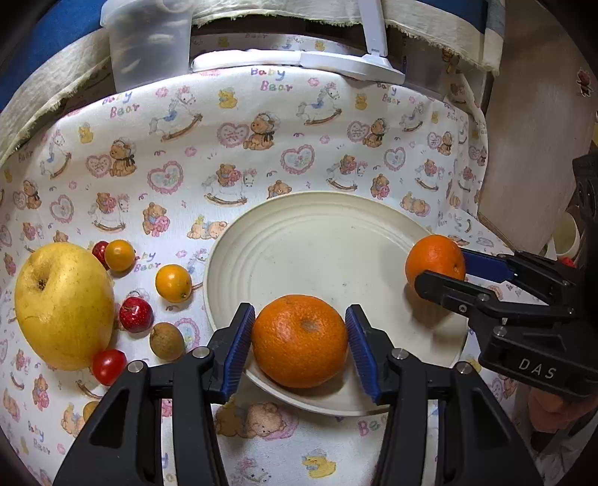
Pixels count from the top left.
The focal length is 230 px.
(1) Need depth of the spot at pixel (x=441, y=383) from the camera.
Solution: Maybe 60 millimeters.
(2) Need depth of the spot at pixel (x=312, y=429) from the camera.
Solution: Maybe 99 millimeters.
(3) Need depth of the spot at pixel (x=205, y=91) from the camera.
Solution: Maybe 143 millimeters.
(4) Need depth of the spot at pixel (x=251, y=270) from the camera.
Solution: Maybe 173 millimeters.
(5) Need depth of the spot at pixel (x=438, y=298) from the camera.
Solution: Maybe 118 millimeters.
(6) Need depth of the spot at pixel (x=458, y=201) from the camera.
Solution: Maybe 338 millimeters.
